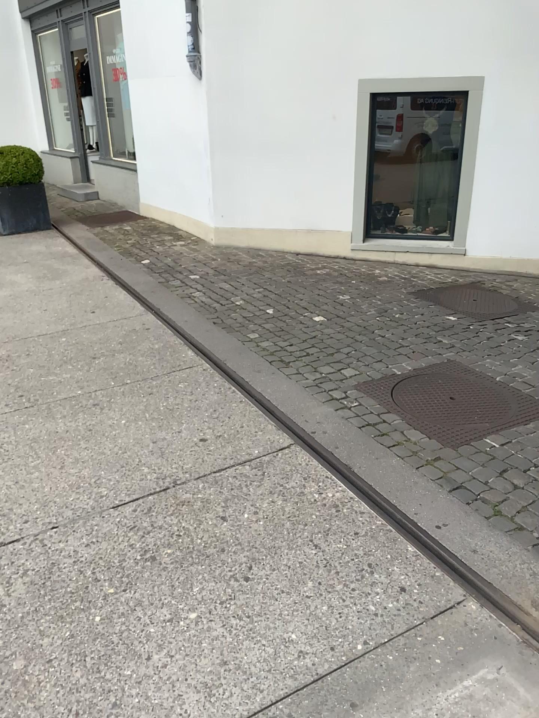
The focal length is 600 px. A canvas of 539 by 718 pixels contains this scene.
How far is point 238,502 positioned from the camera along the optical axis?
2521mm

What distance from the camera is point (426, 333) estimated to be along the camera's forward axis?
14.2ft

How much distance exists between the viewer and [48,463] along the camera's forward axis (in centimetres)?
284

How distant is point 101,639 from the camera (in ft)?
6.24

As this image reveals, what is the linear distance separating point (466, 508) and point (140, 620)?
133 centimetres

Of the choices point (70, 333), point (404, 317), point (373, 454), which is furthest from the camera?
point (404, 317)

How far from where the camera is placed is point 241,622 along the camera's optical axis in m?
1.94

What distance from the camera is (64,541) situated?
7.64 ft

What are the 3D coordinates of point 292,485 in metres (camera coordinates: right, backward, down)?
(0.10, -2.62, 0.59)

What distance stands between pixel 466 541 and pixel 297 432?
1.03 metres

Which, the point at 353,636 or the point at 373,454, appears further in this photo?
the point at 373,454

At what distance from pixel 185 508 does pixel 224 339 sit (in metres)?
1.81

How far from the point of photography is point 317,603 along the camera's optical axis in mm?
2002

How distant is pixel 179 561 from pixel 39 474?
3.07 feet

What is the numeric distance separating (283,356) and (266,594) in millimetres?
2024

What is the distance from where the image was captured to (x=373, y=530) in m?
2.32

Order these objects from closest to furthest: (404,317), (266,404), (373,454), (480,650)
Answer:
(480,650) < (373,454) < (266,404) < (404,317)

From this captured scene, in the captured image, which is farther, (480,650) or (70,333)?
(70,333)

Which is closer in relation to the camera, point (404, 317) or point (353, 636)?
point (353, 636)

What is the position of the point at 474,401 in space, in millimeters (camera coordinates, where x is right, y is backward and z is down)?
(1148, -3342, 279)

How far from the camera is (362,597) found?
6.63 ft

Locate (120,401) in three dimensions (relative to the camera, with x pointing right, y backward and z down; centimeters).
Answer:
(-83, -338, 28)

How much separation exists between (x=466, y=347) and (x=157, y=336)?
2134 mm
